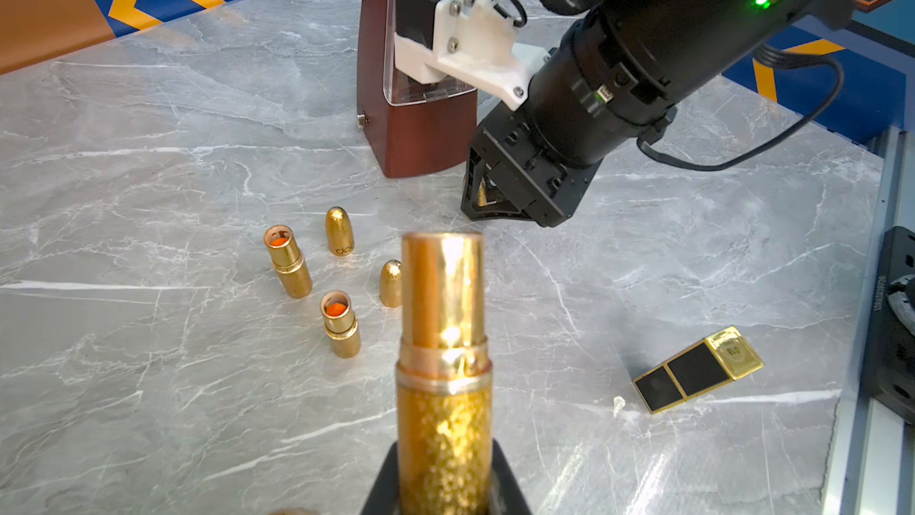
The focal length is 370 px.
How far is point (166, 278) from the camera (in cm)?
25.9
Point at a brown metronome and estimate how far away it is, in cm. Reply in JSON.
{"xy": [415, 118], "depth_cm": 29.6}
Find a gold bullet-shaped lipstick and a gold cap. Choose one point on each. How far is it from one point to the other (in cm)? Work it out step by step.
Gold bullet-shaped lipstick: pixel (444, 376), depth ≈ 6.5 cm
Gold cap: pixel (339, 225), depth ≈ 26.2 cm
Difference across the image ≈ 8.4 cm
Depth difference = 26.2 − 6.5 = 19.7 cm
Distance = √(difference across the image² + depth difference²) = √(8.4² + 19.7²) = 21.4 cm
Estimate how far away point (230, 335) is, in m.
0.24
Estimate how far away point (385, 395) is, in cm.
23.4
